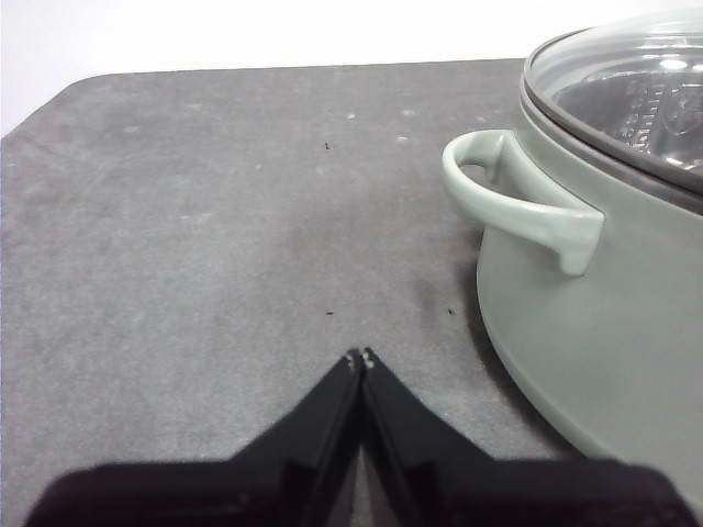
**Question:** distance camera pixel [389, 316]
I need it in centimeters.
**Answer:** The estimated depth of pixel [389, 316] from the camera is 30 centimeters.

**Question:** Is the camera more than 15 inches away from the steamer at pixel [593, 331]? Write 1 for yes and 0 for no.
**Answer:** 0

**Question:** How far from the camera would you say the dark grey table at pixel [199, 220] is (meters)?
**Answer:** Seen from the camera, the dark grey table at pixel [199, 220] lies at a depth of 0.39 meters.

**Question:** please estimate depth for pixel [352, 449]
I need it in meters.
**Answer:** In this image, the depth of pixel [352, 449] is roughly 0.11 meters.

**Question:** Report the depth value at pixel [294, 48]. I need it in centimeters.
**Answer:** Pixel [294, 48] is at a depth of 70 centimeters.

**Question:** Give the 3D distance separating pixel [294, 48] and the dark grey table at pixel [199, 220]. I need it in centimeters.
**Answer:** The distance of pixel [294, 48] from the dark grey table at pixel [199, 220] is about 42 centimeters.

